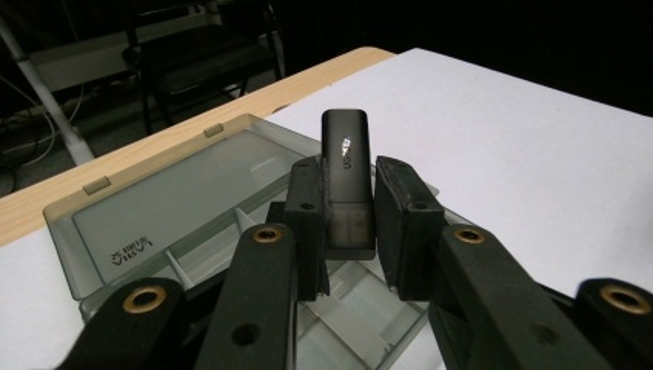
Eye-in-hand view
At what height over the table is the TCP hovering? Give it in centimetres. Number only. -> 12
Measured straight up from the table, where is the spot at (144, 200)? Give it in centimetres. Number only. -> 0
